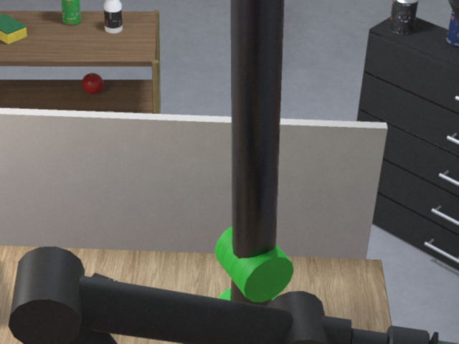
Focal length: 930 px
the spot at 112,297 distance from viewpoint: 116 cm
distance the spot at 330,97 to the spot at 13,103: 146 cm
the spot at 394,69 vs the spot at 177,279 nearer: The spot at 177,279
farthest of the spot at 13,103 and the spot at 330,97: The spot at 330,97
